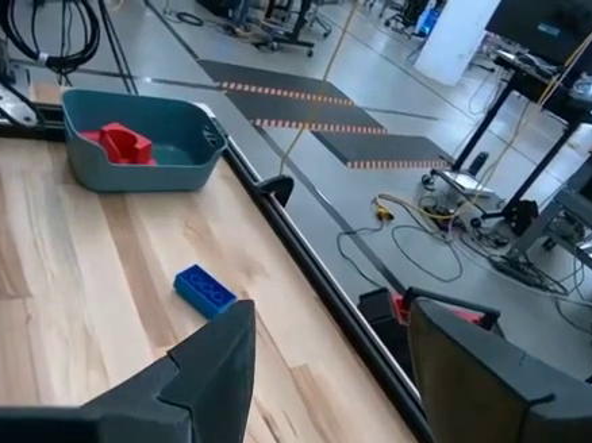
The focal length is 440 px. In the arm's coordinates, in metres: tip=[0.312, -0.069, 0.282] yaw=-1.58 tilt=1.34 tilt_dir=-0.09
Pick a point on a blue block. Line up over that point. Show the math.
Blue block: at (203, 289)
Spot straight below the gripper: below the picture
Error right in the picture: about -0.019 m
Error up in the picture: about 0.293 m
Picture right, in the arm's axes = (cos(yaw), sin(yaw)) = (cos(-1.58), sin(-1.58)) = (-0.009, -1.000)
Picture up, in the arm's axes = (-sin(yaw), cos(yaw)) = (1.000, -0.009)
Move = error right * picture right + error up * picture up = -0.019 * (-0.009, -1.000) + 0.293 * (1.000, -0.009) = (0.293, 0.016) m
Target = tip + move = (0.312, -0.069) + (0.293, 0.016) = (0.605, -0.053) m
Length of the move = sqrt(0.293^2 + 0.016^2) = 0.293 m
Lined up before the move (within 0.02 m)? 0.293 >= 0.02, so no
